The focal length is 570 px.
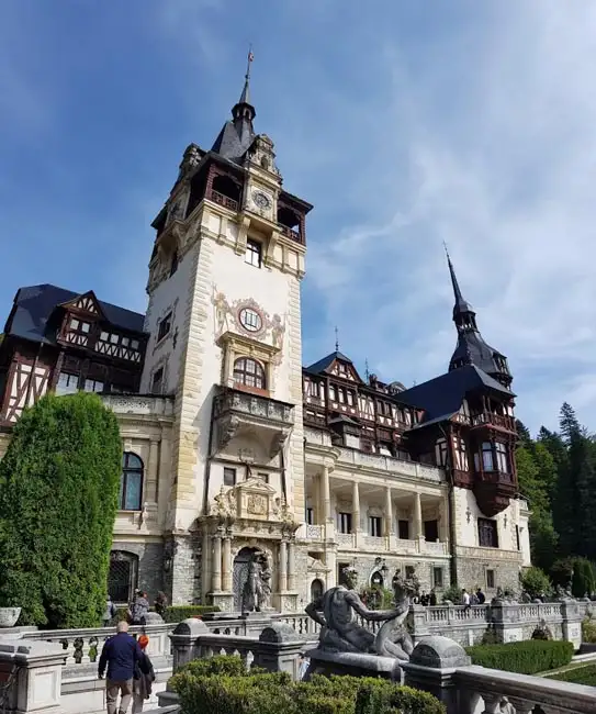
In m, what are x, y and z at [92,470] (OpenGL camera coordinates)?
(-7.15, -3.96, -19.88)

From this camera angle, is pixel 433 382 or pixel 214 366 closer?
pixel 214 366

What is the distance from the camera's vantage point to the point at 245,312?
30219 mm

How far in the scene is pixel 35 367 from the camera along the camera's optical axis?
28.7 meters

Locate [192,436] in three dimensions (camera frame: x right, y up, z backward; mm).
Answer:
(-4753, -3589, -25719)

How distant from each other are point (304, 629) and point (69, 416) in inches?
425

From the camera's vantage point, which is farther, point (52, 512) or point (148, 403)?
point (148, 403)

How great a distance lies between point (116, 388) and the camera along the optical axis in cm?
3150

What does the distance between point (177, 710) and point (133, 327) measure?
28.8 meters

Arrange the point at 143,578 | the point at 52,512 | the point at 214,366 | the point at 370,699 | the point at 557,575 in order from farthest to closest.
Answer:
the point at 557,575
the point at 214,366
the point at 143,578
the point at 52,512
the point at 370,699

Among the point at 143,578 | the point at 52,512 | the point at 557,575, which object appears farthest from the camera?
the point at 557,575

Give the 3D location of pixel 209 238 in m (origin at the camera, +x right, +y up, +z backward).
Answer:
(-4.70, 6.23, -30.12)

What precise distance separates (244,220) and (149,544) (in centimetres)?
1750

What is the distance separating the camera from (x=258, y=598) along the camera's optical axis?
19.8m

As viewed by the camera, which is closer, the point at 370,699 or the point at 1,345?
the point at 370,699

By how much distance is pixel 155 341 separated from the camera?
104 feet

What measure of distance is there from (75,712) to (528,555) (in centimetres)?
4475

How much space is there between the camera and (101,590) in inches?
723

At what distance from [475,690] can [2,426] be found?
25455mm

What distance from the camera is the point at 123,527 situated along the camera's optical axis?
23.8 meters

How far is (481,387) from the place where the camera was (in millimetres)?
42312

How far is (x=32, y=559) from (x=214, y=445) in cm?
1001

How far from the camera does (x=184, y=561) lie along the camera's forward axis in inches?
931
